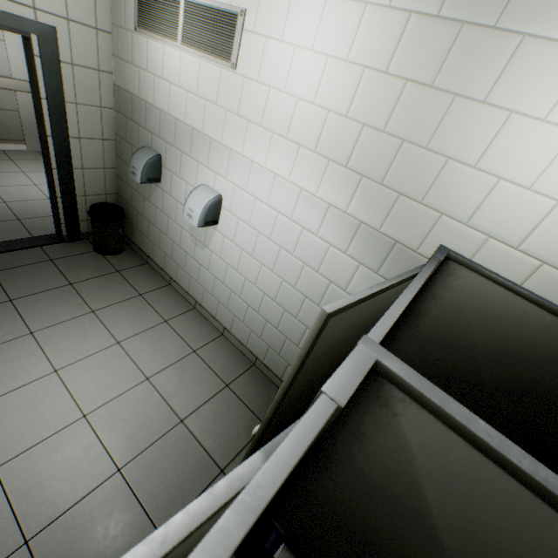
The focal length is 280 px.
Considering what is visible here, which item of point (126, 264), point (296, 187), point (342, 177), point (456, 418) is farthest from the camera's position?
point (126, 264)

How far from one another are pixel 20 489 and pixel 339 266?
246cm

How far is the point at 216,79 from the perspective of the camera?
215cm

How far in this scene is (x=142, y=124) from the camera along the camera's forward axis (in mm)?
2896

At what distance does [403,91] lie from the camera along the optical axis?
1.46m

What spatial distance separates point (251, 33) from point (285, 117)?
59cm

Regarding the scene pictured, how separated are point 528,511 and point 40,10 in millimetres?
4096

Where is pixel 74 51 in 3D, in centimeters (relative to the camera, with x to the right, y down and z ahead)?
(-193, -215, 263)

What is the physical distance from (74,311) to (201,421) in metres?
1.71

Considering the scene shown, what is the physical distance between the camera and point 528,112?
1.21 metres

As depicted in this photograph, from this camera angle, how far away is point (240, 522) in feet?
1.14

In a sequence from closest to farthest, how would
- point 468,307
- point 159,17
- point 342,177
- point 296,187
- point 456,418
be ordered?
point 456,418 < point 468,307 < point 342,177 < point 296,187 < point 159,17

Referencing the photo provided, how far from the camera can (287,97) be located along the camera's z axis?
1.85m

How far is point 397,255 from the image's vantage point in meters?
1.72

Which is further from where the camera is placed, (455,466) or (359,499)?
(359,499)

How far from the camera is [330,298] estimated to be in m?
2.12

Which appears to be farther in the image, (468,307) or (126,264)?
(126,264)

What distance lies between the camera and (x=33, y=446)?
74.1 inches

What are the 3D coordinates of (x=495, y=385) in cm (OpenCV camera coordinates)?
(118, 58, 151)

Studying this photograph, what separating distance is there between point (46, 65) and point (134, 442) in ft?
11.0

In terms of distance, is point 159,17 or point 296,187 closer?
point 296,187

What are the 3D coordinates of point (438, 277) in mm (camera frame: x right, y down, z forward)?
(874, -7, 1523)

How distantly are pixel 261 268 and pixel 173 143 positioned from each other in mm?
1494
